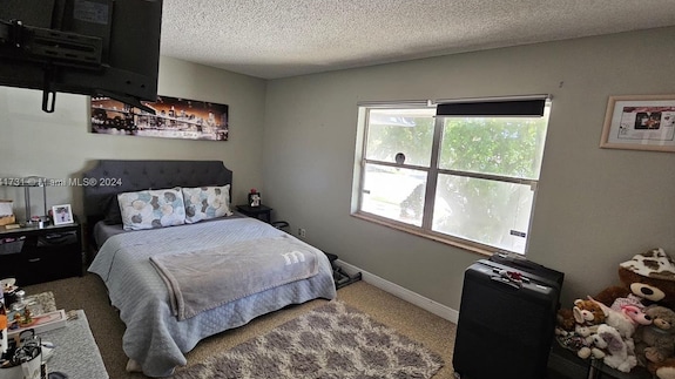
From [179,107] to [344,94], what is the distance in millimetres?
1917

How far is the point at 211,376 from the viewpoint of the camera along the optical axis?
6.24 feet

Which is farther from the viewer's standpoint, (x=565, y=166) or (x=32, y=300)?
(x=565, y=166)

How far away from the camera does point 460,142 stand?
261 cm

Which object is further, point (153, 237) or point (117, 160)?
point (117, 160)

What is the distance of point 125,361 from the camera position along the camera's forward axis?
1981 millimetres

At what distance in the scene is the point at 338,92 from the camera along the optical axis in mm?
3360

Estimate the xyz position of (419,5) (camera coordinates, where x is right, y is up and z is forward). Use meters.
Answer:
(0.46, 1.03, 1.67)

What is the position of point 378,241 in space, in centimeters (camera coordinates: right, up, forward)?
(43, -53, 312)

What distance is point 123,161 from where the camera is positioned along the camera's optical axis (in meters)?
3.31

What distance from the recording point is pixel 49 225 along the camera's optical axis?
283 cm

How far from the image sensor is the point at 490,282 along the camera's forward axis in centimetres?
182

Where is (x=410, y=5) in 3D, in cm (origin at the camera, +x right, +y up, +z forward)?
(41, 103, 168)

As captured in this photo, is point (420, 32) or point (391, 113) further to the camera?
point (391, 113)

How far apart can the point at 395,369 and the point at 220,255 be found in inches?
60.3

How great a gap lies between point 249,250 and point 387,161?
1.59 meters

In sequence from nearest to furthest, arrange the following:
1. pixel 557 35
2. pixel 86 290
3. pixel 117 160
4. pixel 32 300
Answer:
pixel 32 300 → pixel 557 35 → pixel 86 290 → pixel 117 160

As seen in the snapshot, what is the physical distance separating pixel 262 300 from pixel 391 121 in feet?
6.75

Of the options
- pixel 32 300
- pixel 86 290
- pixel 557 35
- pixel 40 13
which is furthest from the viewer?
pixel 86 290

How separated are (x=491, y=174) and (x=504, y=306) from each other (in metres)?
1.08

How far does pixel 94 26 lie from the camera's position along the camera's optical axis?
0.99 m

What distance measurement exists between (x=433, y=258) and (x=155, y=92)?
240cm

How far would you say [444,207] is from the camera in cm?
274
